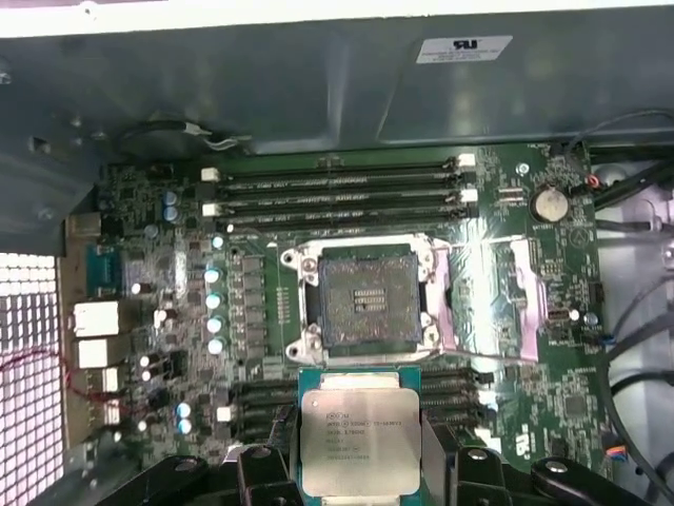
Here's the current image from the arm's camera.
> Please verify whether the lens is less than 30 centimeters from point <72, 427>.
yep
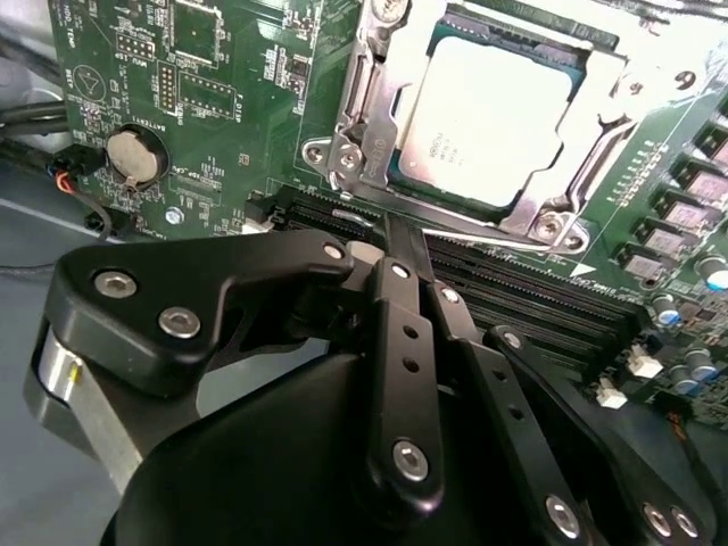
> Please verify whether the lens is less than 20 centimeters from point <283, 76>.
yep
